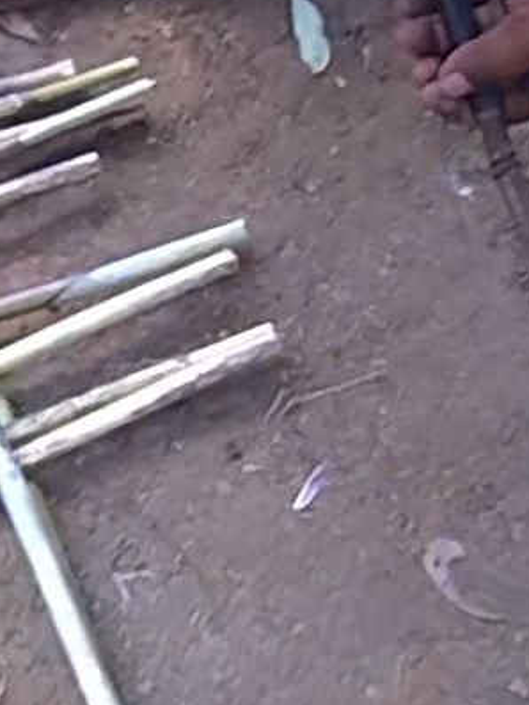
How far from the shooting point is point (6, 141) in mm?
813

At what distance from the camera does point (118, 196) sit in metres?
0.83

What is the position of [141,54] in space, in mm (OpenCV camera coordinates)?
(-97, -235, 880)

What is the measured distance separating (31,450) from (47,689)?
14.7 cm

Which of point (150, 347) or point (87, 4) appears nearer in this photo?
point (150, 347)

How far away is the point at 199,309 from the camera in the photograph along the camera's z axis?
0.79 m

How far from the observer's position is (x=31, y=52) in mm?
878

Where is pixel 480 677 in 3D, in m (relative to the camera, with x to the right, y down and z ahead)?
(0.134, 0.201, 0.699)

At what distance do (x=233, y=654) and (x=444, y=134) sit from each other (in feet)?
1.39

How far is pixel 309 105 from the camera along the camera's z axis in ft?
2.85

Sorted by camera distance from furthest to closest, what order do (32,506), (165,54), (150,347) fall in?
1. (165,54)
2. (150,347)
3. (32,506)

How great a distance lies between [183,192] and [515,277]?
25.2 centimetres

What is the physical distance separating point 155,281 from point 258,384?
10.1 centimetres

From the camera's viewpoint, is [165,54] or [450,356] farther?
[165,54]

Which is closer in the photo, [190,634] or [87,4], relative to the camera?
[190,634]

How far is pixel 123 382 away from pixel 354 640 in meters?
0.22

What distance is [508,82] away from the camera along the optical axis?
0.53 m

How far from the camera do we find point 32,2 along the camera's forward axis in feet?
2.92

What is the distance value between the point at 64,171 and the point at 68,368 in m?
0.14

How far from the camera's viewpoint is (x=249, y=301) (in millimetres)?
802

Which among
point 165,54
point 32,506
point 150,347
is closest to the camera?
point 32,506

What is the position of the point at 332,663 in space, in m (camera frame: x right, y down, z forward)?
(0.043, 0.193, 0.701)

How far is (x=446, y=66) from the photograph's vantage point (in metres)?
0.53
